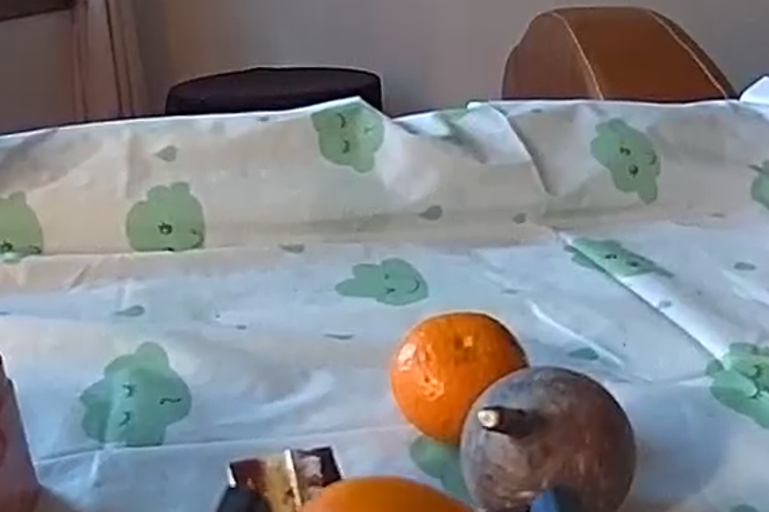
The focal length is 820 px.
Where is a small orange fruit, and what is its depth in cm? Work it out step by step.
Pixel: (449, 355)
Endpoints: (406, 417), (493, 319)
Apparent span = √((493 − 406)² + (417 − 319)²) = 131 px
Real span ≈ 4.4 cm
Distance from the camera = focal length × real span / apparent span = 820 × 4.4 / 131 = 27.5 cm
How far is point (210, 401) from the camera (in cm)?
29.5
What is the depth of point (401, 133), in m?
0.490
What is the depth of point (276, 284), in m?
0.407
